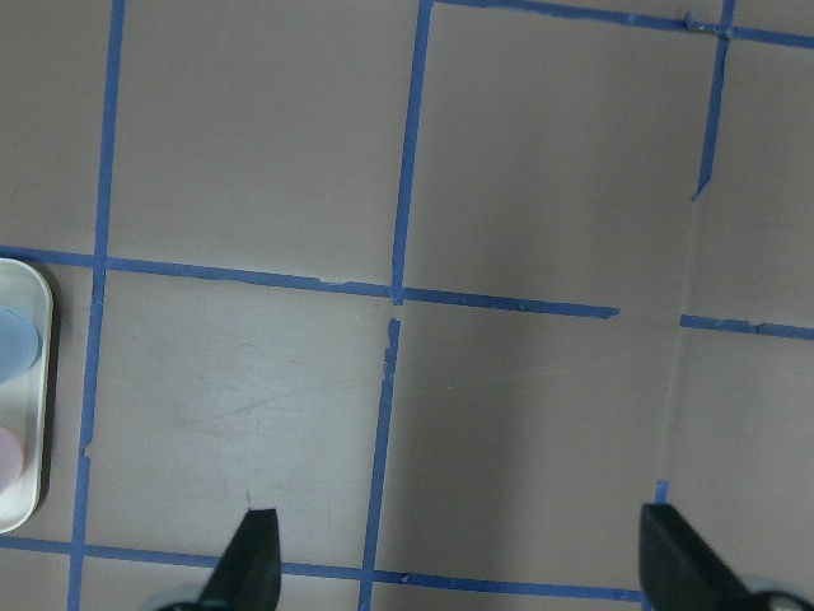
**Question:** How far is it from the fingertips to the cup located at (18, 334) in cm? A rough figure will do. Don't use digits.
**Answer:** Forty-four centimetres

